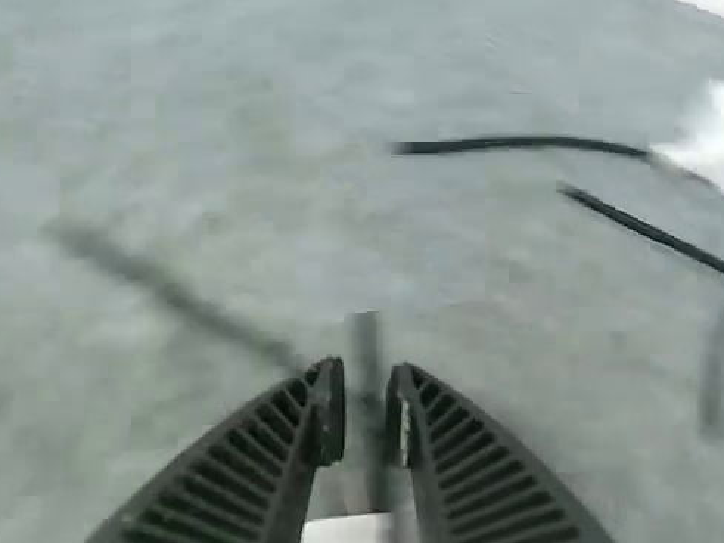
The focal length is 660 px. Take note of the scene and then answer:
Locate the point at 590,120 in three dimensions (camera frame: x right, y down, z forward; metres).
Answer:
(0.105, -0.069, 0.298)

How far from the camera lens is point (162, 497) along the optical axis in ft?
0.299

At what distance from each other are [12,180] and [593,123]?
0.233 m

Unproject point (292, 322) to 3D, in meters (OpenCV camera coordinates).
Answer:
(-0.022, 0.016, 0.211)

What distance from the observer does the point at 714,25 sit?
14.76 inches

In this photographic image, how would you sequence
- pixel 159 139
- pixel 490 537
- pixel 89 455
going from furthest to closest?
1. pixel 159 139
2. pixel 89 455
3. pixel 490 537

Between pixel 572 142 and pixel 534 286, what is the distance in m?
0.082

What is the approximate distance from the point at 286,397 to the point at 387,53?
210 mm

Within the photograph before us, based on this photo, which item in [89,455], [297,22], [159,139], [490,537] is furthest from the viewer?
[297,22]

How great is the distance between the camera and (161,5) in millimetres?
273

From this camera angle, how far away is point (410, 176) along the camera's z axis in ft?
0.837

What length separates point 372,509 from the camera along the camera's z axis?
0.187 m

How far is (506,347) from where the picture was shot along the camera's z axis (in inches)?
8.80

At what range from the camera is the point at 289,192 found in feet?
0.781

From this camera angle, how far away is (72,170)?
0.732 feet

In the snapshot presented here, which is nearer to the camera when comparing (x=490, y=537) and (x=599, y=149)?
(x=490, y=537)

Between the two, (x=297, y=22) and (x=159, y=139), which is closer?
(x=159, y=139)

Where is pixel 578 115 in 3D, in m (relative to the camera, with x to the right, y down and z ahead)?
(0.099, -0.071, 0.298)

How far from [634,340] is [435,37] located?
0.162 m

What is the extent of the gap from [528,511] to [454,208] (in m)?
0.174

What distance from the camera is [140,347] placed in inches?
7.74

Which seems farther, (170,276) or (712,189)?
(712,189)

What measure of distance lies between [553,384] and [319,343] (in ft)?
0.262
